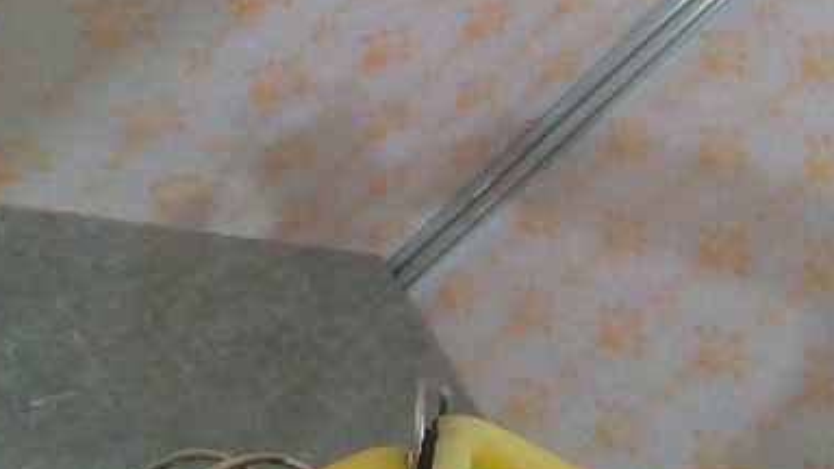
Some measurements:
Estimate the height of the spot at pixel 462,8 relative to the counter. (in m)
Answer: Approx. 0.281 metres
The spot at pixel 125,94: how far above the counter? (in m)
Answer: Approx. 0.110 metres
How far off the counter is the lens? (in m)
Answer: Approx. 0.389 metres
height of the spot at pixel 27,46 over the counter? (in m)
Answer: Approx. 0.124 metres
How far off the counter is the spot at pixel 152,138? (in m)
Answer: Approx. 0.081 metres
